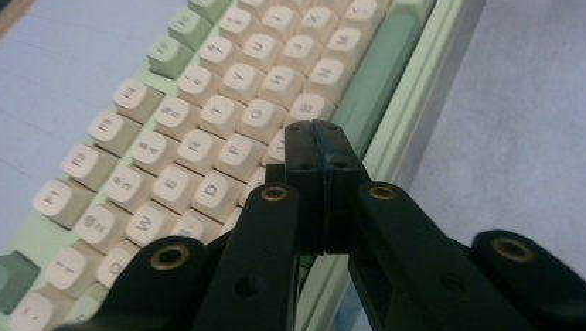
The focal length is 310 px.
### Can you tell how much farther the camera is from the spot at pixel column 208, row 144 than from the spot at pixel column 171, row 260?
3.5 in

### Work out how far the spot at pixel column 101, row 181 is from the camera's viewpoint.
6.1 in

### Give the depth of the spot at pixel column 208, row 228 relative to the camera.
5.2 in

